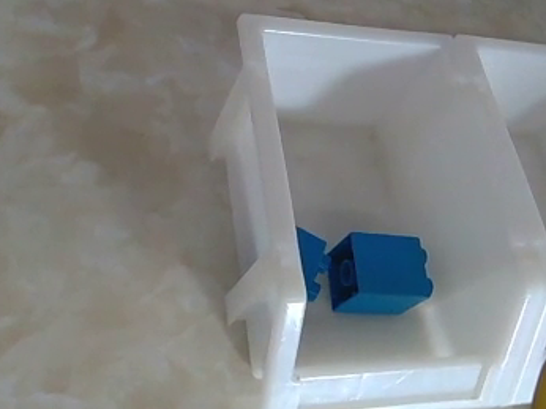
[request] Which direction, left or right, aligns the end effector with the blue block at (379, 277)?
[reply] Right.
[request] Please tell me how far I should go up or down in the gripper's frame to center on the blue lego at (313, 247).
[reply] 9.7 centimetres down.
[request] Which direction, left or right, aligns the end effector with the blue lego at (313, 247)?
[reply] Right.
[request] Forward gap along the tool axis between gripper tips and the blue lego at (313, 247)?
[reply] 18.0 centimetres.
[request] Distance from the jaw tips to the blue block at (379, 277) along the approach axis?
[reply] 17.4 centimetres.
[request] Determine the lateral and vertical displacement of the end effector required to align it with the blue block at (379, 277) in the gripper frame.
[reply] 7.4 centimetres to the right / 11.1 centimetres down.
